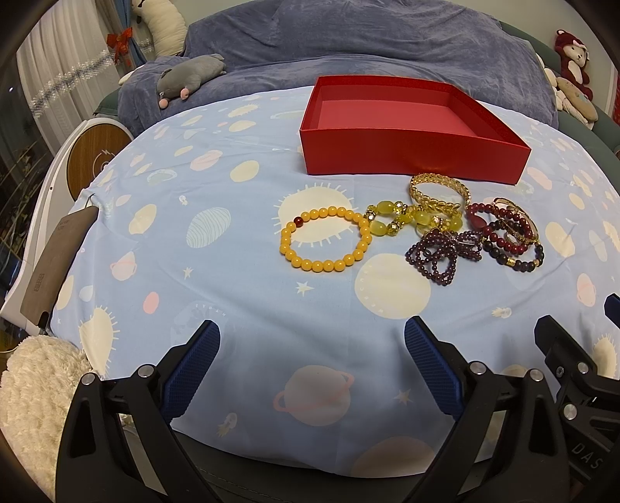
Q1. Please report how much more distance separates the camera from the surface at column 265, row 126 than from the box near column 410, row 163. Give it in mm. Just the number. If something is missing from the image, reply "null".
A1. 121

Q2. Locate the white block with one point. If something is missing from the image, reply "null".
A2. null

Q3. At which pixel can you see any sheet, and how far away, in mm? If something is missing from the image, reply "null".
A3. column 232, row 271, 167 mm

